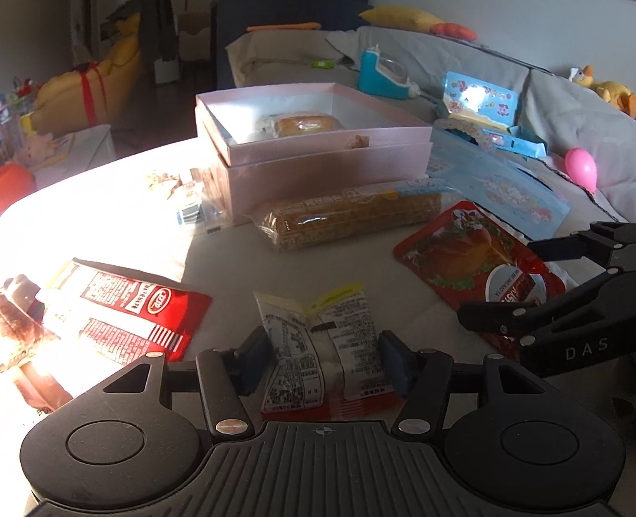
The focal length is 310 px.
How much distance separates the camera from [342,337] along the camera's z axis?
0.145 m

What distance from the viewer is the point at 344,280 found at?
20.3cm

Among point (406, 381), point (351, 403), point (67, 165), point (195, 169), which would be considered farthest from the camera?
point (67, 165)

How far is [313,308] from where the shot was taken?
0.530ft

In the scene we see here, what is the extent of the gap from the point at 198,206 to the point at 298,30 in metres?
1.652

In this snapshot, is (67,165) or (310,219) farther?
(67,165)

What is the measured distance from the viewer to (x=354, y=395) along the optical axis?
0.131m

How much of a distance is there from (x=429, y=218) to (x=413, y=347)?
0.414 feet

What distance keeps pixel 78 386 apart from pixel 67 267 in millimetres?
110

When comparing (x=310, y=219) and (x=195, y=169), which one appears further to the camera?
(x=195, y=169)

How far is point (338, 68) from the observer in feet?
4.396

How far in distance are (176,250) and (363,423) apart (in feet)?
0.638

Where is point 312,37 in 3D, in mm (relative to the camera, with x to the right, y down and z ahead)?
(-34, -1223, 1400)

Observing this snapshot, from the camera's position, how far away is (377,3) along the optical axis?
1457mm

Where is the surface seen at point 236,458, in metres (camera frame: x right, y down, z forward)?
(-0.016, 0.039, 0.051)

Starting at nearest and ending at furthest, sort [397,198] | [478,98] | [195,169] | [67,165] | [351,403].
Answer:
[351,403]
[397,198]
[195,169]
[67,165]
[478,98]

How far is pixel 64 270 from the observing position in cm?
18.3

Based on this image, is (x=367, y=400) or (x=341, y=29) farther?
(x=341, y=29)

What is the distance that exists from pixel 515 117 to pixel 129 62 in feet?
6.124

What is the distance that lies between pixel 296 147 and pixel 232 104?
0.630 feet

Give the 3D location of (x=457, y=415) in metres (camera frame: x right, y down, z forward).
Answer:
(0.071, 0.080, 0.132)

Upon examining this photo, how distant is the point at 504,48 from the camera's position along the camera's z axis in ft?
3.023

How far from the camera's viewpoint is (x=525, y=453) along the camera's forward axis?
4.3 cm
